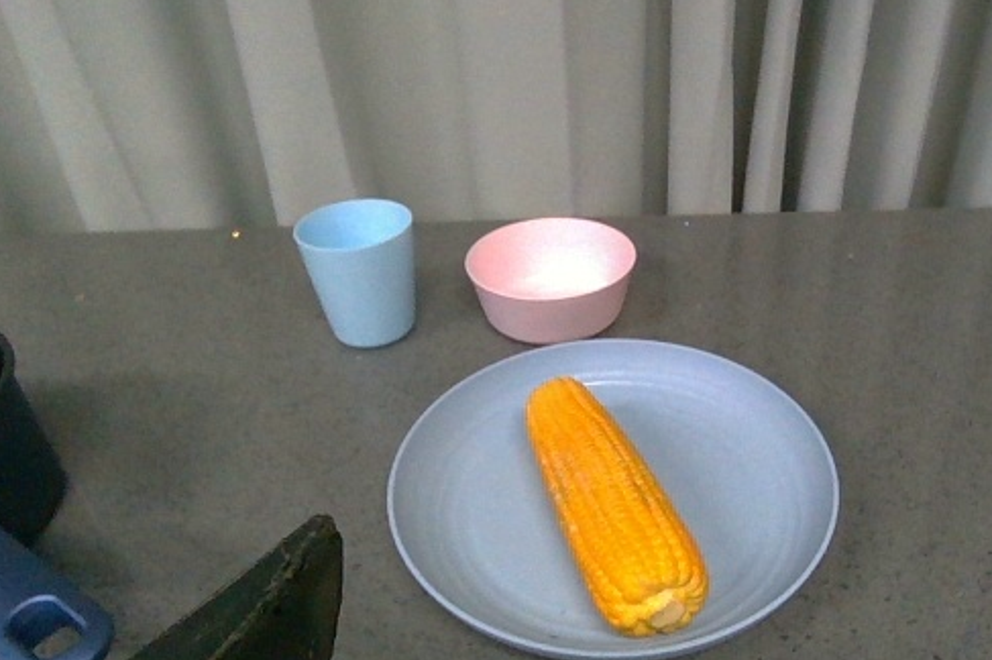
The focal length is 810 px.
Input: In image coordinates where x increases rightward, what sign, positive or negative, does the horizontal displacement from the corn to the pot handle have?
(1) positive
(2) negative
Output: 2
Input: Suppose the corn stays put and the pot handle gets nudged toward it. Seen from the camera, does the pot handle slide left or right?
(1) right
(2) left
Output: 1
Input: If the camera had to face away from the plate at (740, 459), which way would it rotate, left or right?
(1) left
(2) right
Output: 1
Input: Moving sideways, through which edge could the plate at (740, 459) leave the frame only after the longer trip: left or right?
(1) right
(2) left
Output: 2
